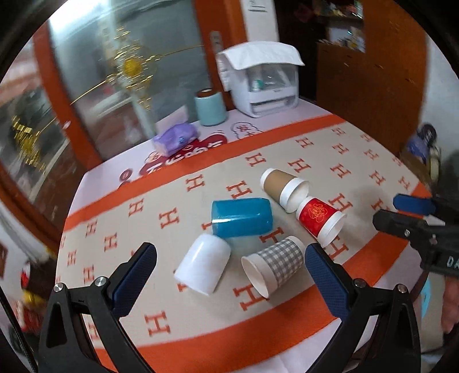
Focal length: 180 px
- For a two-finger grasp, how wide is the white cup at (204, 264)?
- ~0.064 metres
